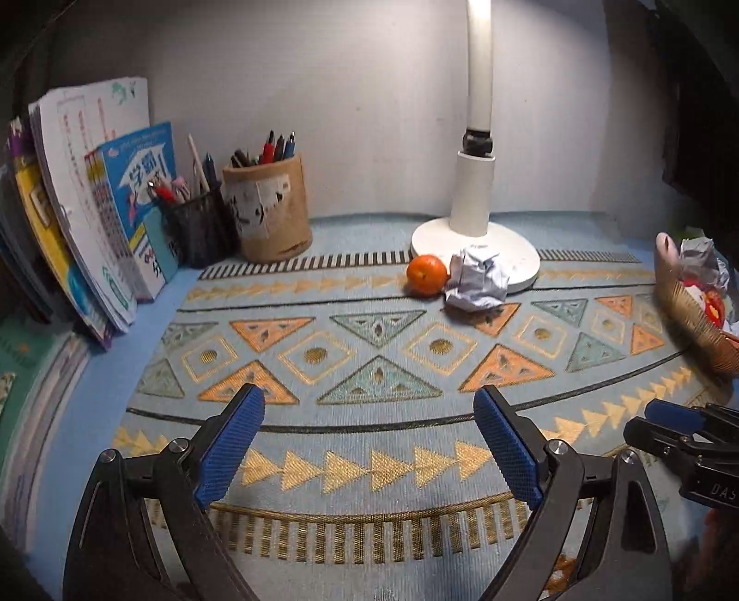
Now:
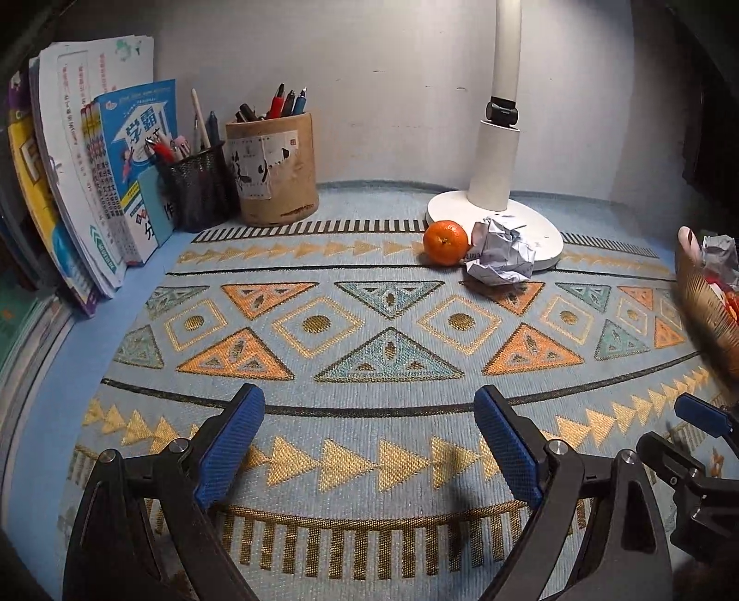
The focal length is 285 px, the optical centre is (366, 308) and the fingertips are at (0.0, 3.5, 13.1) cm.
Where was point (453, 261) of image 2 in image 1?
[434, 291]
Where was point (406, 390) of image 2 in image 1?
[392, 408]
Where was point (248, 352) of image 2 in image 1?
[258, 381]
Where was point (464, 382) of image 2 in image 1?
[442, 399]
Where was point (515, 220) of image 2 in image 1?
[489, 249]
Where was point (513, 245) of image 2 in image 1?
[487, 274]
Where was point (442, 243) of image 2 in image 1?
[423, 277]
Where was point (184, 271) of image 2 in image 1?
[194, 308]
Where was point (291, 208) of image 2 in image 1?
[288, 246]
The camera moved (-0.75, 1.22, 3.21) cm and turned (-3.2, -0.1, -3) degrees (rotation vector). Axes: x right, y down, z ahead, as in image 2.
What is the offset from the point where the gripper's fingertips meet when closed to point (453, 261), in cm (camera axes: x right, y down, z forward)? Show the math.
Same point in image 1: (434, 291)
Lens distortion: too large to triangulate
Estimated depth ≈ 22.5 cm
Right of the camera ≈ 7.2 cm
Down from the camera ≈ -3.9 cm
From the fingertips = (right, down, depth) - fingertips = (7.2, -3.9, 22.5) - (0.0, 3.5, 13.1) = (7.2, -7.4, 9.4) cm
Between the fingers? no
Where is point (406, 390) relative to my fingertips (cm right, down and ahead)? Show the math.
Same point in image 1: (392, 408)
Lens distortion: small
Without the rotation = (392, 408) rotated by (3.2, 0.1, 3) degrees = (387, 392)
Shift in x = 387 - 406 = -19 px
Pixels from centre = 387 - 366 = 21 px
Depth = (focal length * move right - pixels from centre * move ahead) / shift = (285 * (-0.75) - 21 * 3.21) / (-19) = (-213.75 - 67.41) / (-19) = -281.16 / (-19) = 14.8 cm
Right of the camera = (x - centre x) * depth / focal length = (406 - 366) * 14.8 / 285 = 2.1 cm
Down from the camera = (y - centre y) * depth / focal length = (390 - 308) * 14.8 / 285 = 4.3 cm
From the fingertips = (right, down, depth) - fingertips = (2.1, 4.3, 14.8) - (0.0, 3.5, 13.1) = (2.1, 0.8, 1.7) cm
Between the fingers? maybe
